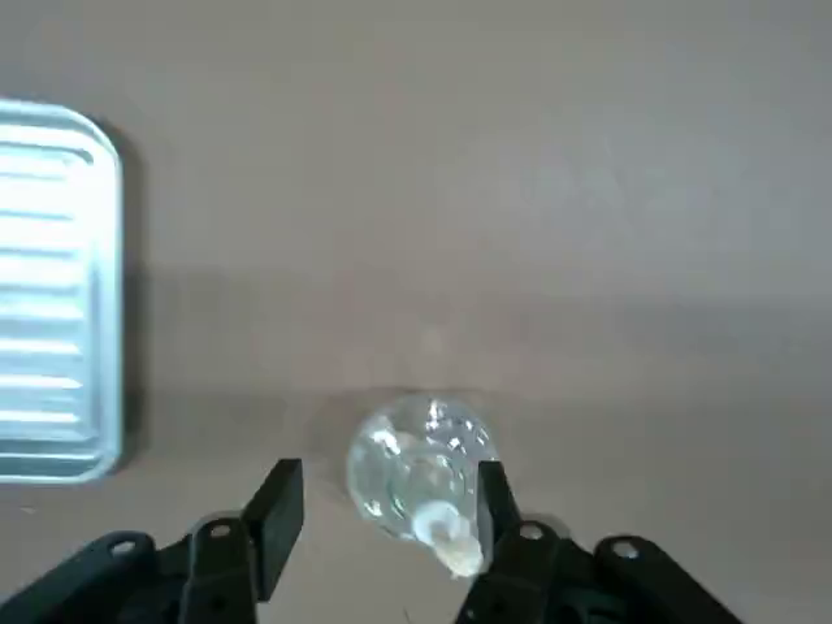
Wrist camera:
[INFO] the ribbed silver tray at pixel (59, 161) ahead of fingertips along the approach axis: 118 mm
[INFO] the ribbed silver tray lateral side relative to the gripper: left
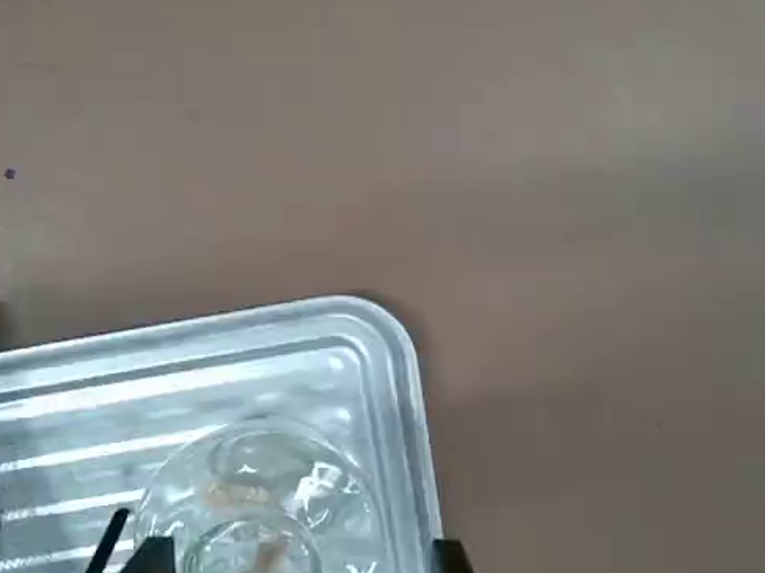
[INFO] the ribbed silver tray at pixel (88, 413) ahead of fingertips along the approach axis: 72 mm
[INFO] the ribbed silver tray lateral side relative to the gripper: left
